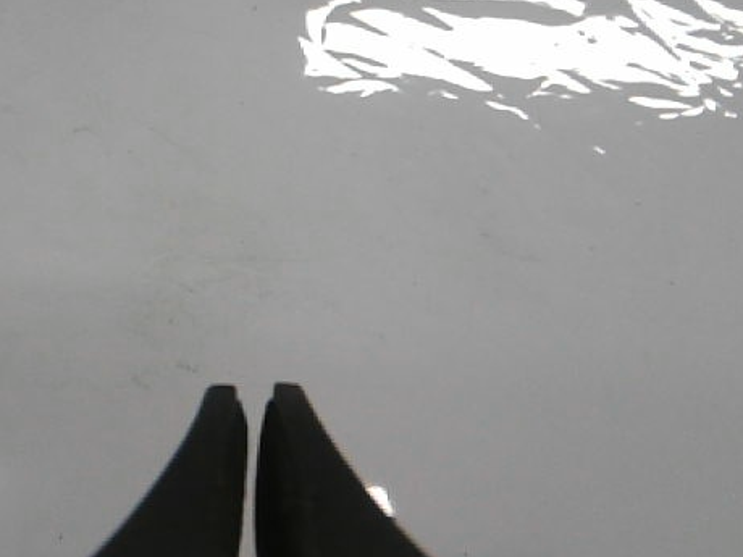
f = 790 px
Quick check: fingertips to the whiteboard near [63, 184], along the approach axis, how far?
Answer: 3.9 in
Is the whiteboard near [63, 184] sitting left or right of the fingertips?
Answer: left
